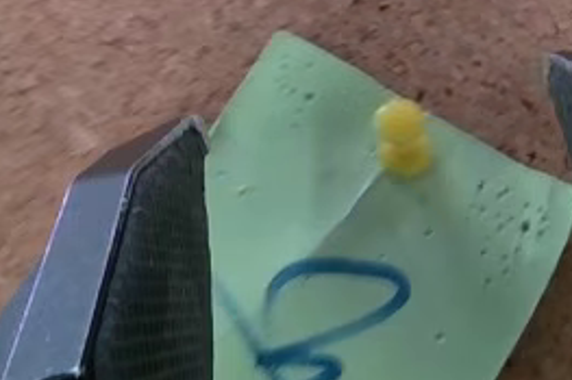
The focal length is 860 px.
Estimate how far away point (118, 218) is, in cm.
7.7
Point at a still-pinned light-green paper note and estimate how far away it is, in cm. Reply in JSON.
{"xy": [362, 298], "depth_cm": 13.0}
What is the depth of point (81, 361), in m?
0.064
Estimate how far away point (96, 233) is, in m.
0.076
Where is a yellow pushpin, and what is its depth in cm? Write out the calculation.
Position in the image: (403, 135)
Opposite edges: (401, 98), (407, 178)
Span in pixels = √((407 - 401)² + (178 - 98)²) = 80 px
Physical span ≈ 1.3 cm
Distance = focal length × physical span / span in pixels = 860 × 1.3 / 80 = 14.0 cm
